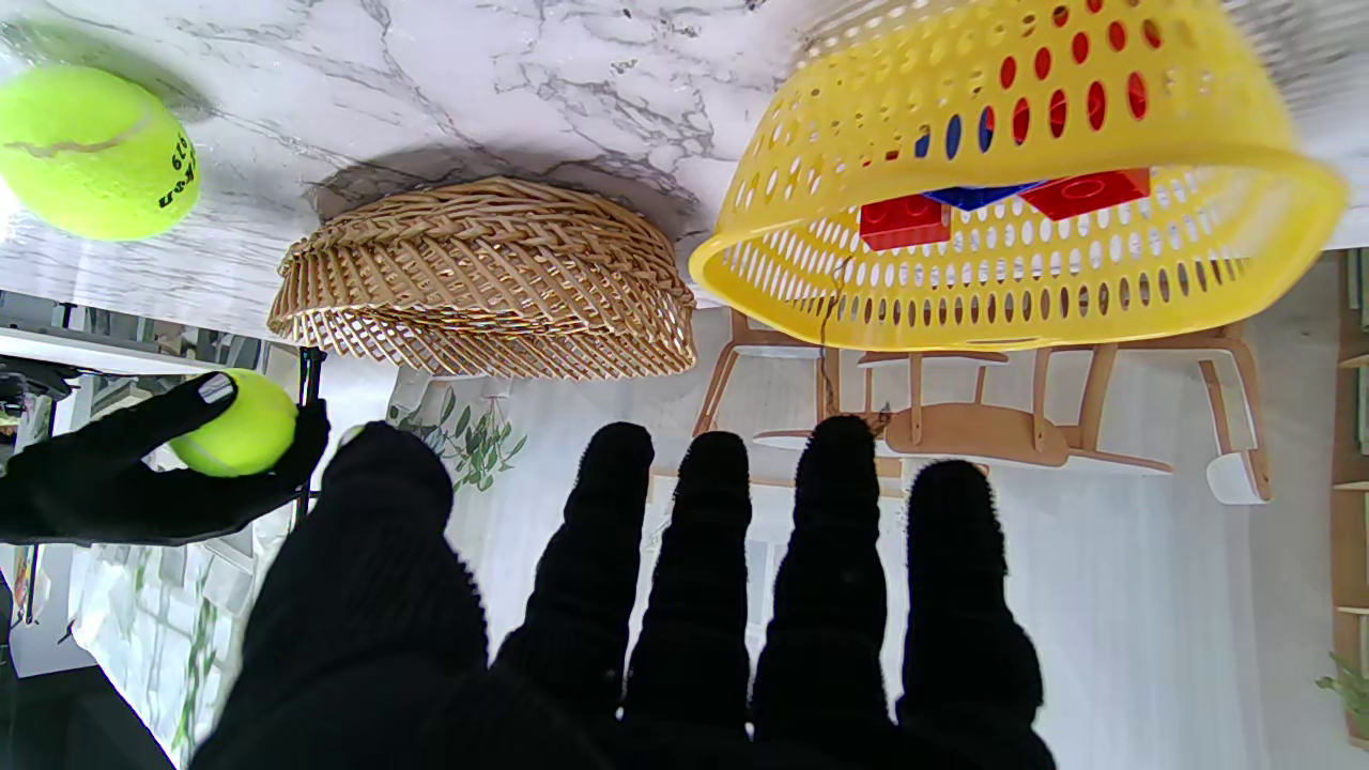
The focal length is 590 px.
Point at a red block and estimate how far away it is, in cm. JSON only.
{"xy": [905, 220], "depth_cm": 23.0}
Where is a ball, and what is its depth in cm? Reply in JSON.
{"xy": [97, 153], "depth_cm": 21.0}
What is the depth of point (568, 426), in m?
0.89
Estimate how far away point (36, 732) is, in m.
4.15
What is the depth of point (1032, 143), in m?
0.12
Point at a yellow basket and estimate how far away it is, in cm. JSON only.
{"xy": [1162, 265], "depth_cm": 21.8}
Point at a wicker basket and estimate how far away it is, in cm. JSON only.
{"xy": [492, 276], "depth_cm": 26.6}
